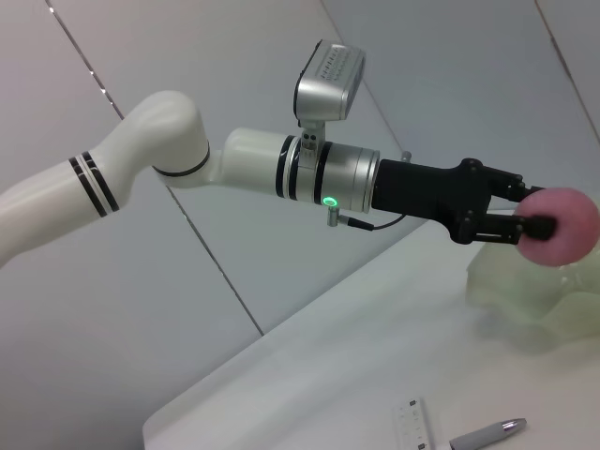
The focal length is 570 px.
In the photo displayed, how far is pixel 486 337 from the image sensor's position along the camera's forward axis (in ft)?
1.766

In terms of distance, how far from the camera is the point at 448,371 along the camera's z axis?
519mm

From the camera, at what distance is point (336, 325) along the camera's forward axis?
2.528 ft

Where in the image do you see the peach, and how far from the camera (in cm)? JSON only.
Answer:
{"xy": [564, 224], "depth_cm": 41.2}

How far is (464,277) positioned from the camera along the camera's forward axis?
0.691m

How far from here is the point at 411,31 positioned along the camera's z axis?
78.8cm

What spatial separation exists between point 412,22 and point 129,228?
49.7cm

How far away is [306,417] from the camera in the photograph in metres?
0.582

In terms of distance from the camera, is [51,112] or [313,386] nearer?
[313,386]

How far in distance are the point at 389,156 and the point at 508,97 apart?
0.304 meters

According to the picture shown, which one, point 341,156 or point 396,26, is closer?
point 341,156

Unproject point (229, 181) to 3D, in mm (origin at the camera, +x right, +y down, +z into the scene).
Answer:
(-68, -39, 493)

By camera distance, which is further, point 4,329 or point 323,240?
point 323,240

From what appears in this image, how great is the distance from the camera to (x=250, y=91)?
905mm

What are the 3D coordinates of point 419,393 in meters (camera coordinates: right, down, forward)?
(0.101, 0.150, 0.513)

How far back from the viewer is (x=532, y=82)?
65.5 centimetres

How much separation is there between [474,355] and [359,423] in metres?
0.122

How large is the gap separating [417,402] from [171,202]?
510 millimetres
